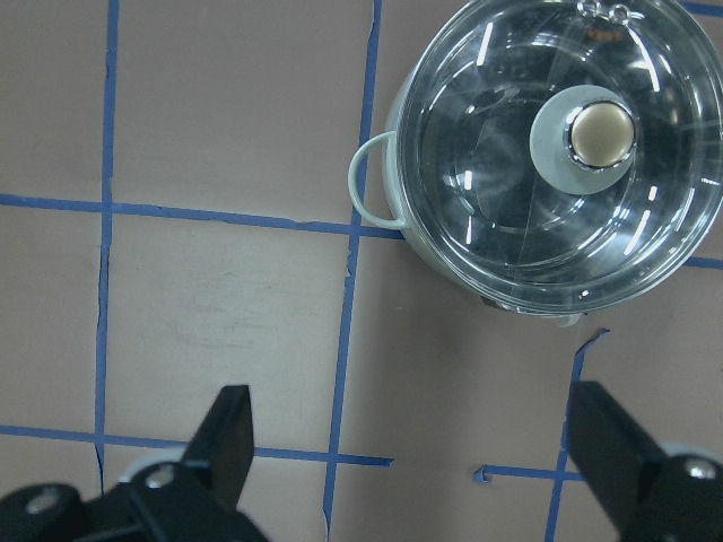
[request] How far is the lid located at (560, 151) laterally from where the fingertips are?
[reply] Just about 10.2 centimeters right.
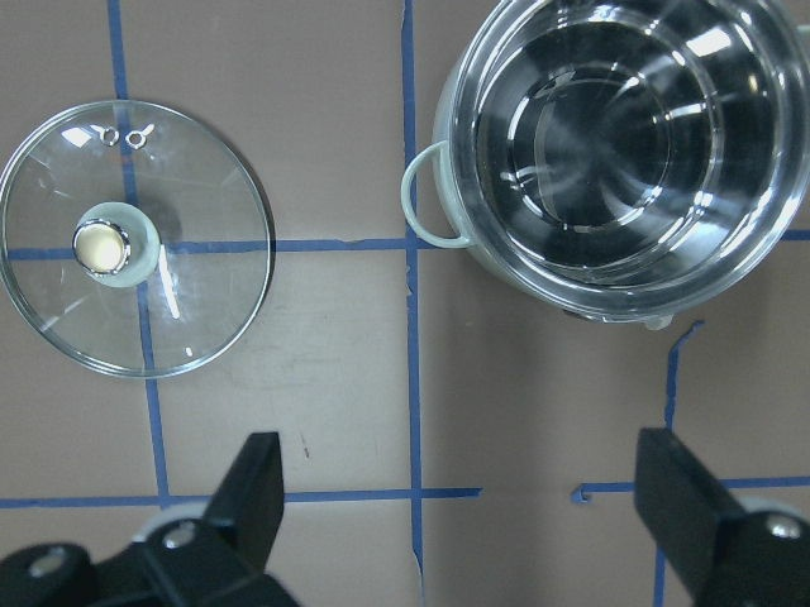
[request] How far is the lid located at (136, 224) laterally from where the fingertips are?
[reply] Just about 24.0 centimeters left.
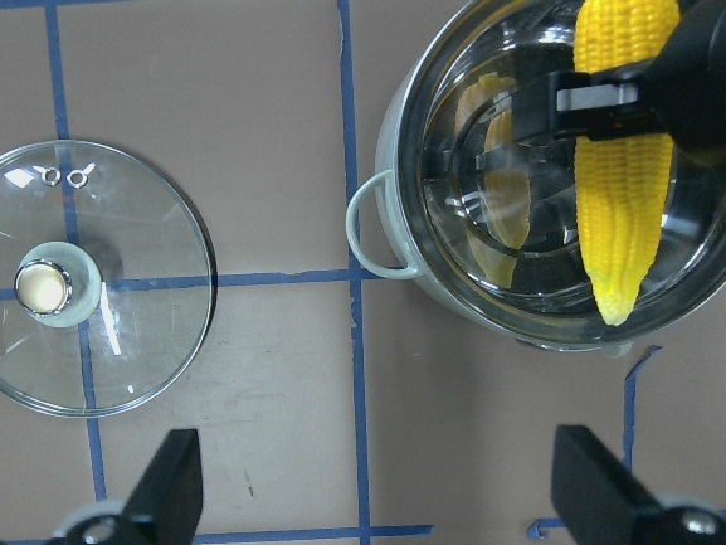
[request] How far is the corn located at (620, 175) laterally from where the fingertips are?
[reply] Just about 13.3 centimeters right.
